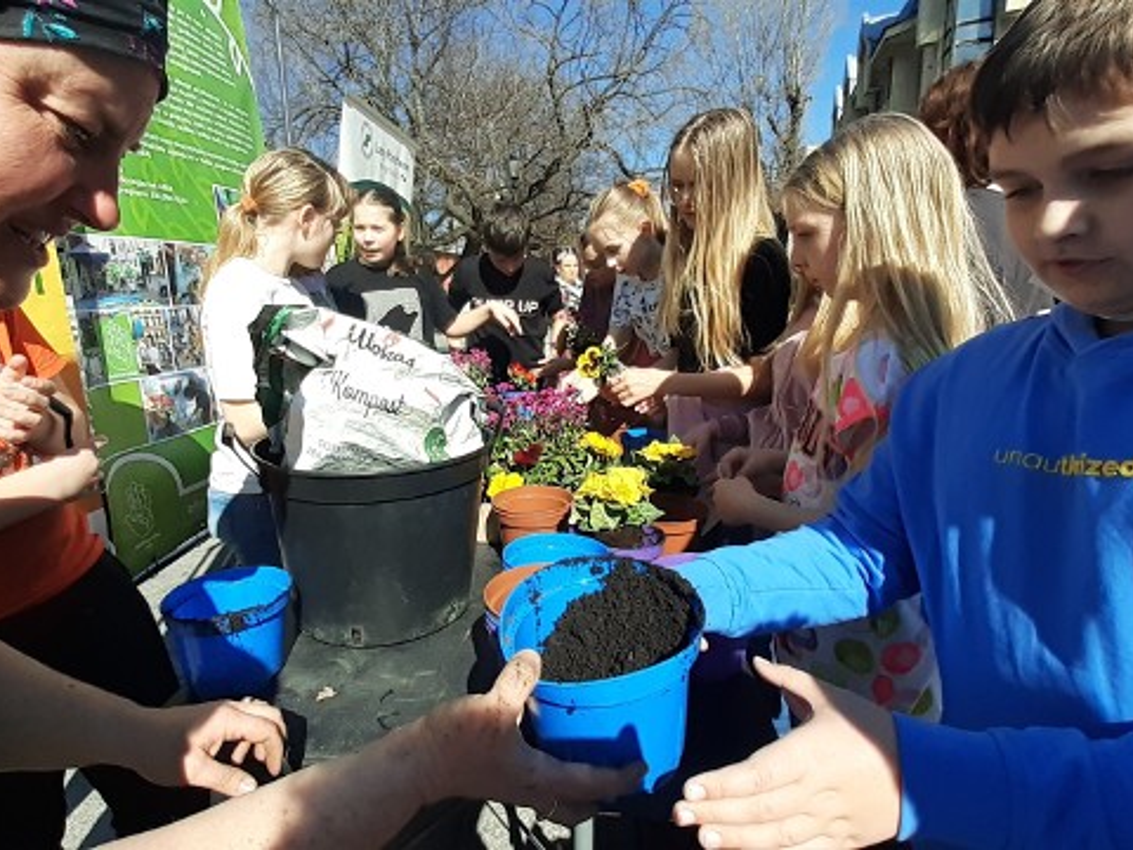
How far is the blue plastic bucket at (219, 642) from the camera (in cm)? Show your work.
Edges: (226, 568), (226, 698)
Real span ≈ 25.9 cm
Apparent span = 698 − 568 = 130 px
Focal length ≈ 750 px
Depth = focal length × real span ÷ apparent span = 750 × 25.9 ÷ 130 = 149.4 cm
